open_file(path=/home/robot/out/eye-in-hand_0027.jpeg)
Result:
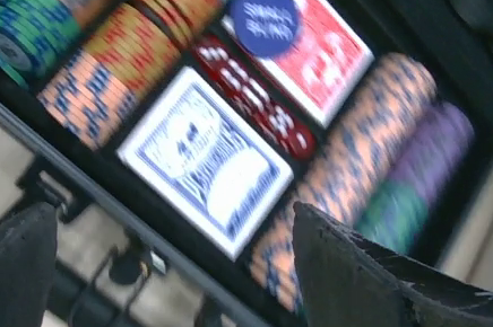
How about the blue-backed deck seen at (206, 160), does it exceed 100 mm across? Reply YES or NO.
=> NO
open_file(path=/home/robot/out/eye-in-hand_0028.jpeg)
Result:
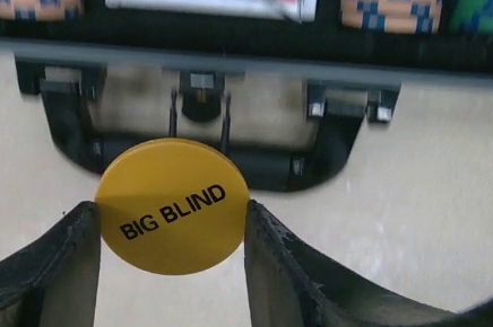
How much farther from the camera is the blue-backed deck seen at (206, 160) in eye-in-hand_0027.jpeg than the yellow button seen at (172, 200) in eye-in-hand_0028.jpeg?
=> 137 mm
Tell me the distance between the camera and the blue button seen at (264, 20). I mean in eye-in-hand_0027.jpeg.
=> approx. 293 mm
